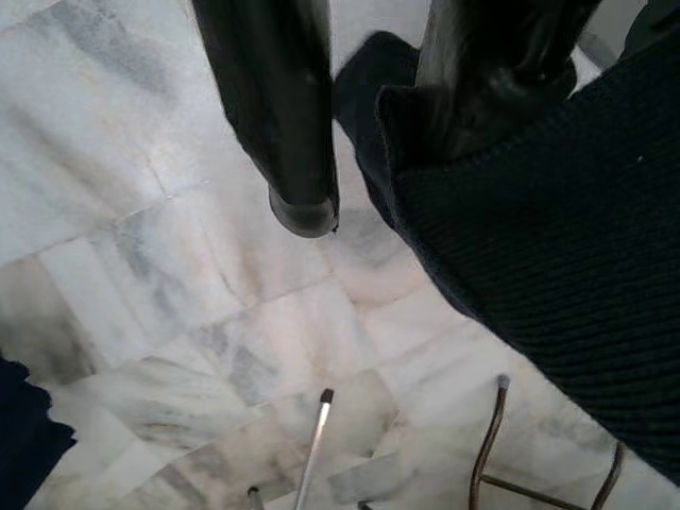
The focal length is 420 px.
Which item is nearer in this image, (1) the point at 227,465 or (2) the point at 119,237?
(2) the point at 119,237

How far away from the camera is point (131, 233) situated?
0.745m

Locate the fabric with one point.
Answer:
(553, 234)

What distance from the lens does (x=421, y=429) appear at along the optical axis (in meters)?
1.041

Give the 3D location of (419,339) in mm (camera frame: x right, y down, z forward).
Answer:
(169, 159, 899)

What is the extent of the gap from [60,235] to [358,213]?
52.9 centimetres

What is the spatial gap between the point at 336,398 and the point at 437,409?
247 millimetres

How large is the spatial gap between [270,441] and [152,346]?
0.376 metres

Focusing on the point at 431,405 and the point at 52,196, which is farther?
the point at 431,405

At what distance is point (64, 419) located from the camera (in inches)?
38.08

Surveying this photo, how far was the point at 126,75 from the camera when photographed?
2.062 feet

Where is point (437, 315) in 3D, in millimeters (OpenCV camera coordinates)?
(202, 104, 874)

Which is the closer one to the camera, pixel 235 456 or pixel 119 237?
pixel 119 237

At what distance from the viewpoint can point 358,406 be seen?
0.986 metres

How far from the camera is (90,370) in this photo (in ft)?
2.935

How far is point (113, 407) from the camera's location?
3.116ft

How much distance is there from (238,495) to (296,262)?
0.745 meters

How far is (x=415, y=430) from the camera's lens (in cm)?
104.2
